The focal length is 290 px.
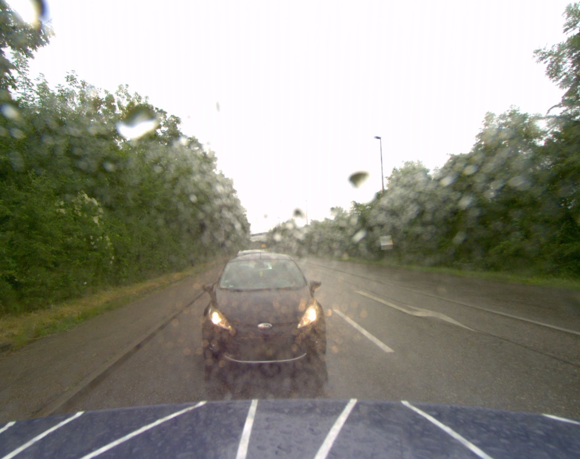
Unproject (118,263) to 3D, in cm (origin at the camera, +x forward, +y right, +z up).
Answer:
(1053, -672, -130)

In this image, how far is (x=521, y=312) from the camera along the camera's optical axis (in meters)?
7.26

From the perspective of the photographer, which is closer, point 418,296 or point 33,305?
point 33,305

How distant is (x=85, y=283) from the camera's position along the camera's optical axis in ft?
26.3

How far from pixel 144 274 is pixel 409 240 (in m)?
17.0

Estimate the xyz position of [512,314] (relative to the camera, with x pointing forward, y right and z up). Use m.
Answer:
(7.16, 4.98, -1.95)

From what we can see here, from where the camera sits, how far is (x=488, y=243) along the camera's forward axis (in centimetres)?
1551

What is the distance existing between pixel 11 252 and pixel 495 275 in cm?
1657

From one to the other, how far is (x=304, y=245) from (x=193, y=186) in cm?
4188

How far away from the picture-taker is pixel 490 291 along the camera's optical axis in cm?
1030

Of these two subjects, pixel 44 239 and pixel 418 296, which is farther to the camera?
pixel 418 296

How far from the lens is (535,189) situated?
1357cm

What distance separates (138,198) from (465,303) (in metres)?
15.9

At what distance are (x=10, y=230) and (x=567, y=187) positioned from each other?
1828 centimetres

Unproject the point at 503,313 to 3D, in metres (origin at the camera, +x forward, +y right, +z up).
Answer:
(7.20, 4.80, -1.95)

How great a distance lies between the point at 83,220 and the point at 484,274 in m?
16.5

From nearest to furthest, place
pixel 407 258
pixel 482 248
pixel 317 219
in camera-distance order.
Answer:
pixel 482 248 → pixel 407 258 → pixel 317 219

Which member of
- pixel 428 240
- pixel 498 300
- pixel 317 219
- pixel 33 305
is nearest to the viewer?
pixel 33 305

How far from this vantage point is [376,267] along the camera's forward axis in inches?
845

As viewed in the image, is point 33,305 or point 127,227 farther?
point 127,227

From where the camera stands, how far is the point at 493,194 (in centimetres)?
1656

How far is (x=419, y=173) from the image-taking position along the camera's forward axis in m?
20.4

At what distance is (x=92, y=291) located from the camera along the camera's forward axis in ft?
27.7
